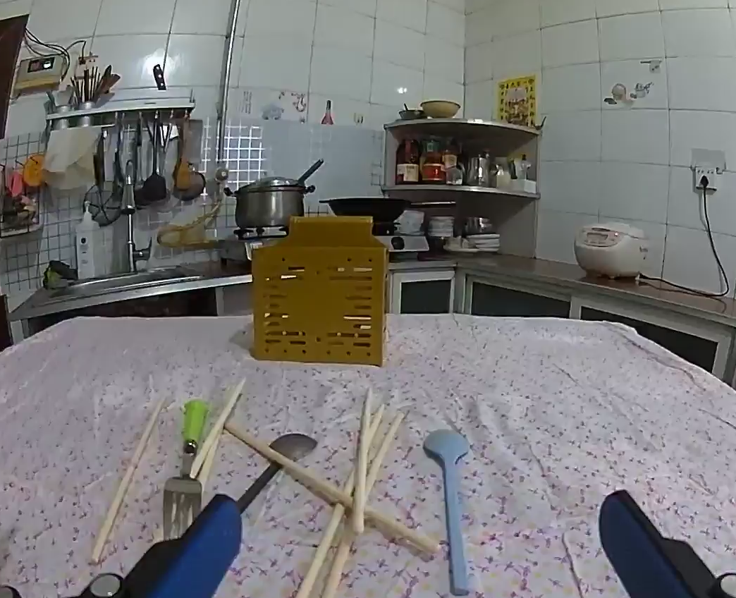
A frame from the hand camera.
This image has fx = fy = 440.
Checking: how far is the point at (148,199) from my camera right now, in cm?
The camera is 140.5 centimeters from the point at (148,199).
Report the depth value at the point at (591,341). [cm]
It's roughly 57.9 centimeters from the lens.
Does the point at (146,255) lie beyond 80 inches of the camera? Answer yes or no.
no
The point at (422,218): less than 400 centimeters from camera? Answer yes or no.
yes
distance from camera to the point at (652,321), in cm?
Roughly 100.5 centimeters from the viewpoint.
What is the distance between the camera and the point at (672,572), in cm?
The depth is 5.3 centimeters.
